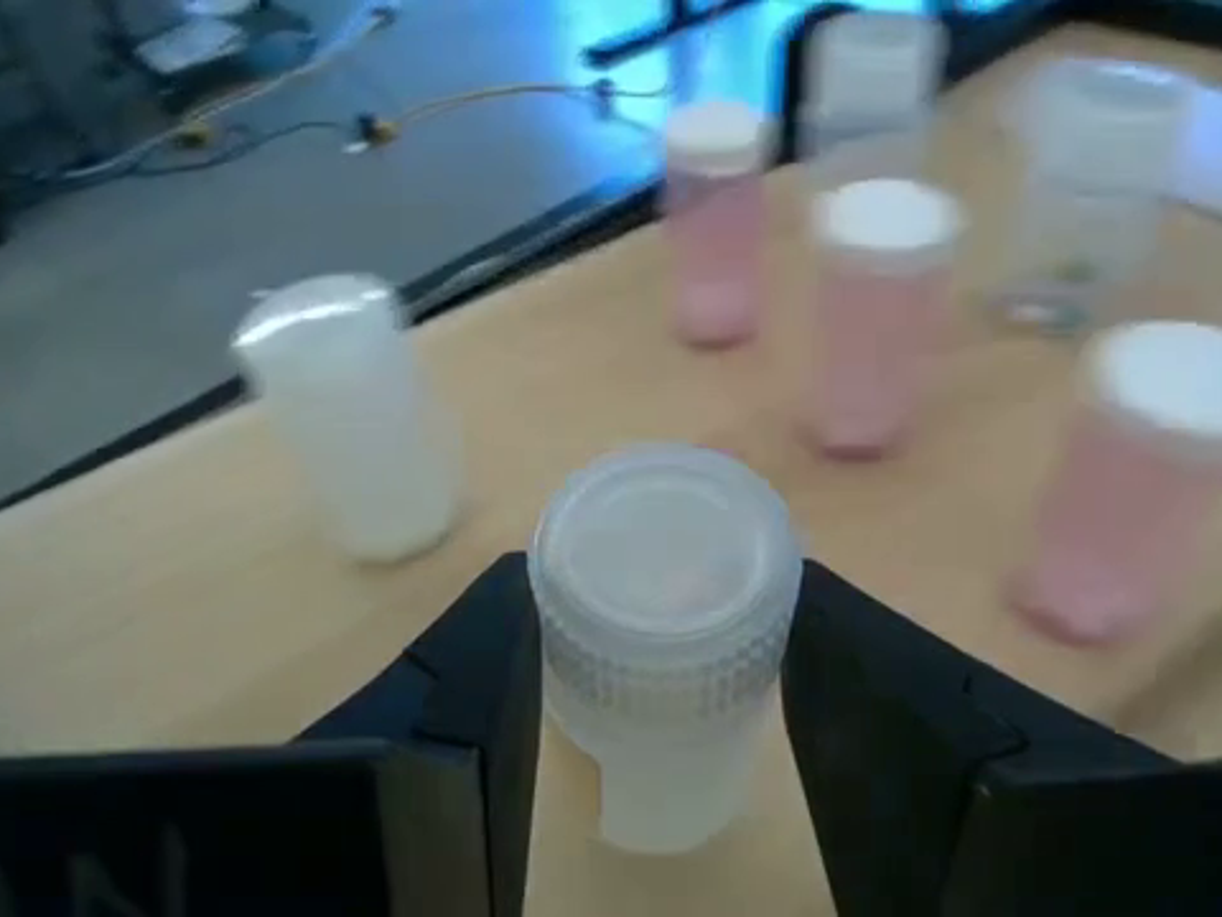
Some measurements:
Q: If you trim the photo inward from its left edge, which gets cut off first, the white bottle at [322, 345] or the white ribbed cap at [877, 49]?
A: The white bottle
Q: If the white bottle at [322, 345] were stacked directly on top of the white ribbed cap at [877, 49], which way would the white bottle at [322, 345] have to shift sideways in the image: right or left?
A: Right
